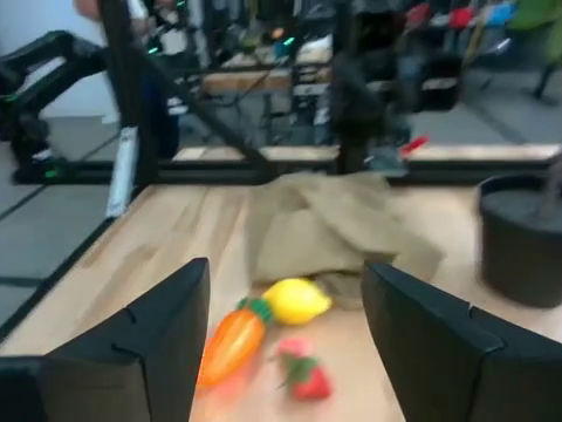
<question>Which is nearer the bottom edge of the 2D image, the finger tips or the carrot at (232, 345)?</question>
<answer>the carrot at (232, 345)</answer>
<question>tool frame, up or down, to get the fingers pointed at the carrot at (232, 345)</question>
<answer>down</answer>
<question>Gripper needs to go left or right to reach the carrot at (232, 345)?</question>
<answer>left</answer>
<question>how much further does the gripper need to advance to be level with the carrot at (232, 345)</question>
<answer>6.2 in</answer>
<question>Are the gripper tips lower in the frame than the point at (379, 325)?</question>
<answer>no</answer>
